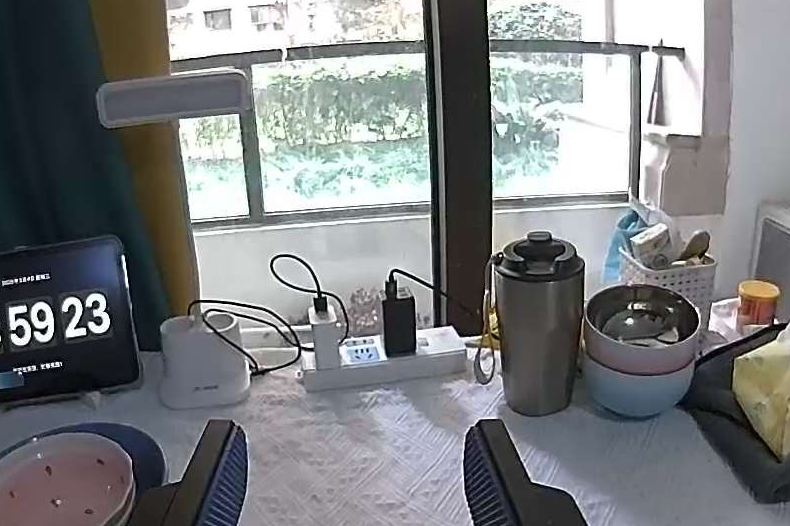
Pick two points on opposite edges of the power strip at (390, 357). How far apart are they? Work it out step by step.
True size ~ 18.7 cm
Endpoints: (301, 369), (466, 348)
Size in pixels = sqrt((466 - 301)**2 + (369 - 348)**2) = 166 px
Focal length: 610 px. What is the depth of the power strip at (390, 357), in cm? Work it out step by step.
Distance = focal length * true size / size in pixels = 610 * 18.7 / 166 = 68.7 cm
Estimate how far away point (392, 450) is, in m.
0.560
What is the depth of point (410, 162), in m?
2.237
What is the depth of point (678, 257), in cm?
64.6
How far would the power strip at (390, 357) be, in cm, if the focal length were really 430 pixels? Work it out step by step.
Distance = focal length * true size / size in pixels = 430 * 18.7 / 166 = 48.4 cm
